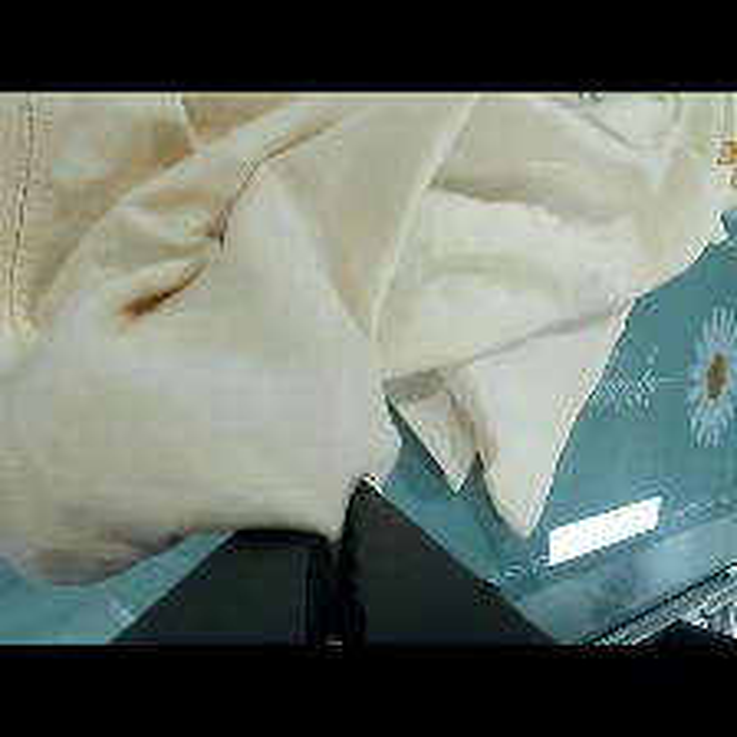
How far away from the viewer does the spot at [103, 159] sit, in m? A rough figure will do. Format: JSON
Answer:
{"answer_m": 0.25}
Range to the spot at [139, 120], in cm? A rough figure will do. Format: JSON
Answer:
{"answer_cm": 26}
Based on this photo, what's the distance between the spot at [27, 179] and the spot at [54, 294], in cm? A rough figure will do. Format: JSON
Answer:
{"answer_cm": 4}
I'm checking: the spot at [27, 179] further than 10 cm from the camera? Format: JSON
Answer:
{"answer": true}
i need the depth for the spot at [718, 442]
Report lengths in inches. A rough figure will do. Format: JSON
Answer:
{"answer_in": 27}
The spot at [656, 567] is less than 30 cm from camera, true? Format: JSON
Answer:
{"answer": false}
